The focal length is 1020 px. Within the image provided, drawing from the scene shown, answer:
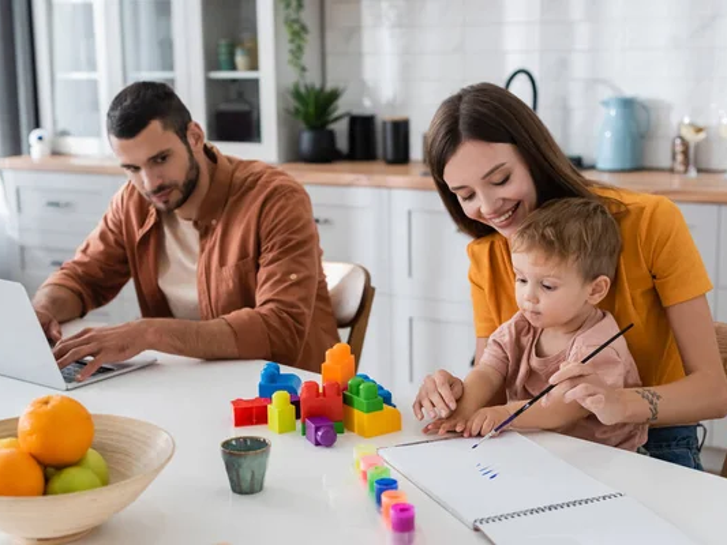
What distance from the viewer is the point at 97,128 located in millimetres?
4607

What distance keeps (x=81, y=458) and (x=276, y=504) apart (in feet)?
0.87

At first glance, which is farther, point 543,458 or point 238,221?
point 238,221

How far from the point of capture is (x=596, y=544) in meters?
1.19

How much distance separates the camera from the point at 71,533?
121 cm

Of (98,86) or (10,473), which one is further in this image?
(98,86)

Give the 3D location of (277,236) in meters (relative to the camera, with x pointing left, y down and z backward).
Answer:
(0.19, -0.08, -2.30)

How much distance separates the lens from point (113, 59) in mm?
4410

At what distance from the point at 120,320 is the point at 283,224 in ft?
7.16

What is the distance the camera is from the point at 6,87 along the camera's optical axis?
4601 mm

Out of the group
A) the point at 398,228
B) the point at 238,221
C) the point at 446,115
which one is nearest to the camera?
the point at 446,115

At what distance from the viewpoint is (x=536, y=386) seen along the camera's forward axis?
1.74 meters

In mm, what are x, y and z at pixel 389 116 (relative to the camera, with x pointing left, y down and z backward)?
(-109, -656, -4283)

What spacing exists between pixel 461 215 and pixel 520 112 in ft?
0.86

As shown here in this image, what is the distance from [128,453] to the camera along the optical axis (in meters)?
1.34

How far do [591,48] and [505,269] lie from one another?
214 cm

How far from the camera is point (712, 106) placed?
145 inches

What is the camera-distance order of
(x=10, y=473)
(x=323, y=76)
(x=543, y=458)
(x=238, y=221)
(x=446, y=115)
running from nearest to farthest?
(x=10, y=473) < (x=543, y=458) < (x=446, y=115) < (x=238, y=221) < (x=323, y=76)

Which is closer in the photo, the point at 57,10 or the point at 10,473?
the point at 10,473

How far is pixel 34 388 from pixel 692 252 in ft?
3.97

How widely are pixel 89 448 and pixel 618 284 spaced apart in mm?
966

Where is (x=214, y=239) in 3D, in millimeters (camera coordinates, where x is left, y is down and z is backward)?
(348, -78, -2378)

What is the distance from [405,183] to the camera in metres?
3.63
